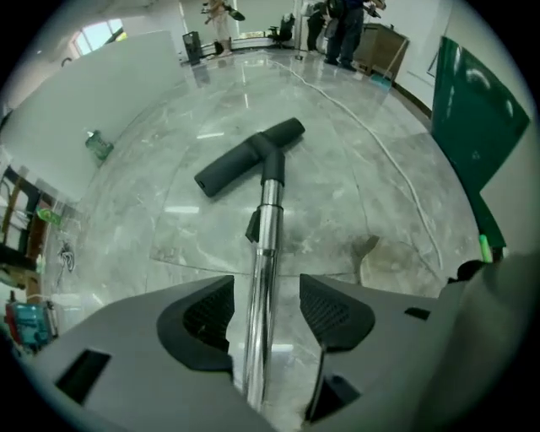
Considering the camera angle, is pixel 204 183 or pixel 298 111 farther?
pixel 298 111

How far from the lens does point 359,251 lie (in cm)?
18.1

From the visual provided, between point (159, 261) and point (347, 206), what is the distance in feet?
1.185

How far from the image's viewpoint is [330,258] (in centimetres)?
18.1

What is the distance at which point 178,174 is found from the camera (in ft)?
0.850

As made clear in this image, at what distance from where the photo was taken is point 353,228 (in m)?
0.197

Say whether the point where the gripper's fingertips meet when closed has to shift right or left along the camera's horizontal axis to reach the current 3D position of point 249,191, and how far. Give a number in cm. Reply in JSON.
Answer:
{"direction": "left", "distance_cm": 4.4}

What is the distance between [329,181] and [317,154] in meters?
0.076

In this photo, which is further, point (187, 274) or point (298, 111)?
point (298, 111)

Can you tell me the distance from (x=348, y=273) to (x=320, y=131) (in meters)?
0.344

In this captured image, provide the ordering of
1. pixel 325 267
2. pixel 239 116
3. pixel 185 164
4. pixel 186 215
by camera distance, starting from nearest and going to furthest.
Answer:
1. pixel 325 267
2. pixel 186 215
3. pixel 185 164
4. pixel 239 116

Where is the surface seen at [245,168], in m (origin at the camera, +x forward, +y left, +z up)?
(0.222, 0.043, 0.081)

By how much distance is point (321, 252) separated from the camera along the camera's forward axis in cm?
18.5

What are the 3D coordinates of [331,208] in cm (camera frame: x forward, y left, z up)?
(21.3, -11.0, 0.7)

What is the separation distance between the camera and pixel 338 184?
23.2 cm

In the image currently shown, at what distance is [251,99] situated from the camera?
0.392 metres

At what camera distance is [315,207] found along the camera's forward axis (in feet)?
0.704

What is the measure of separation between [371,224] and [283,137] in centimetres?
24.7

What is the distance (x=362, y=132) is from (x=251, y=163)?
0.366 metres

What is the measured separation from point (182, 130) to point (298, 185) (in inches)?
16.52

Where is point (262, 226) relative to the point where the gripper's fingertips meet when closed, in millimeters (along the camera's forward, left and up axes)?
(58, 16, 35)

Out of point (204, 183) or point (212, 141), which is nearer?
point (204, 183)

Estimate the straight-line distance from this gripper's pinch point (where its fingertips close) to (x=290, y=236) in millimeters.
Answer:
92

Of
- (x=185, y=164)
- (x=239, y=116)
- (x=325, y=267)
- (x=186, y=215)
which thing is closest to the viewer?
(x=325, y=267)

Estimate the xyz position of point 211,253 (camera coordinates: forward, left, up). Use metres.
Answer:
(0.190, 0.093, -0.066)

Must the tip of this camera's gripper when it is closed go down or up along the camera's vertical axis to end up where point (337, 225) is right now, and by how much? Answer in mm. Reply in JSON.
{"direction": "up", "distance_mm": 31}

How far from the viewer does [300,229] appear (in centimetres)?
20.1
